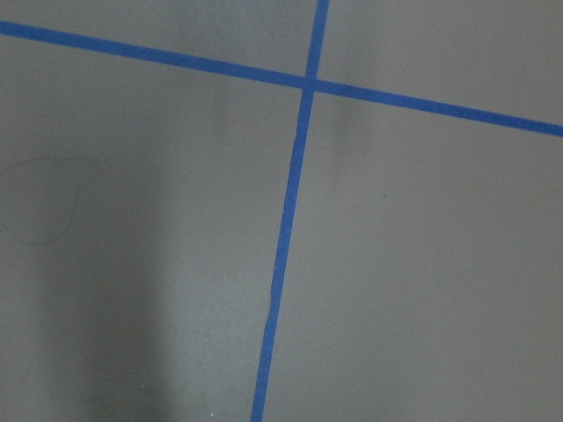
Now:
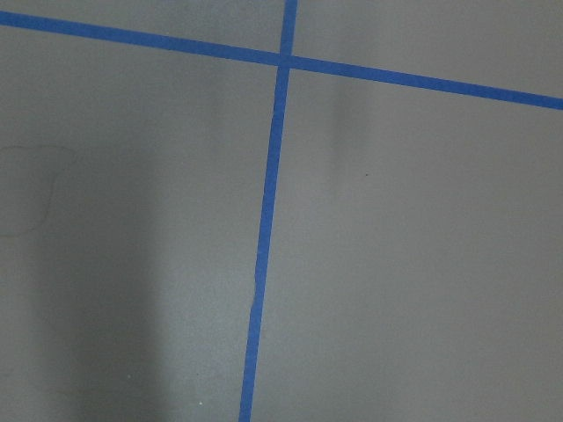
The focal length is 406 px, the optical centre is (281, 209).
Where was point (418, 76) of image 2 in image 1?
[436, 104]
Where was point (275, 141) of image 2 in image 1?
[296, 162]
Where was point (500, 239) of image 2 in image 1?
[508, 264]
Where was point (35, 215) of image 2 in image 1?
[60, 225]
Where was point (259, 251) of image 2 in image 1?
[275, 268]
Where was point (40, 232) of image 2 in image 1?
[63, 241]
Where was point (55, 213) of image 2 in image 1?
[80, 223]
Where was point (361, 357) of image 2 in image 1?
[369, 375]
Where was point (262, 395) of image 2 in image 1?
[272, 409]
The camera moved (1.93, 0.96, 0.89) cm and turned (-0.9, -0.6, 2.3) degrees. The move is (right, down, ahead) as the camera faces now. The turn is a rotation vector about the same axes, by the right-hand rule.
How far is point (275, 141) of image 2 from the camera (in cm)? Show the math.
Same point in image 1: (296, 162)
Lens distortion: small
Without the rotation = (296, 162) rotated by (0.9, 0.6, -2.3) degrees = (298, 155)
Parallax in x = 298 − 275 = 23 px
Pixels from centre = 298 − 281 = 17 px
Depth = (focal length × move right − pixels from centre × move ahead) / parallax = (406 × 1.93 − 17 × 0.89) / 23 = (783.58 − 15.13) / 23 = 768.45 / 23 = 33.4 cm
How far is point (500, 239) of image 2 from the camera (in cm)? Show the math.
Same point in image 1: (508, 264)
Lens distortion: small
Without the rotation = (508, 264) rotated by (0.9, 0.6, -2.3) degrees = (515, 249)
Parallax in x = 515 − 500 = 15 px
Pixels from centre = 515 − 281 = 234 px
Depth = (focal length × move right − pixels from centre × move ahead) / parallax = (406 × 1.93 − 234 × 0.89) / 15 = (783.58 − 208.26) / 15 = 575.32 / 15 = 38.4 cm
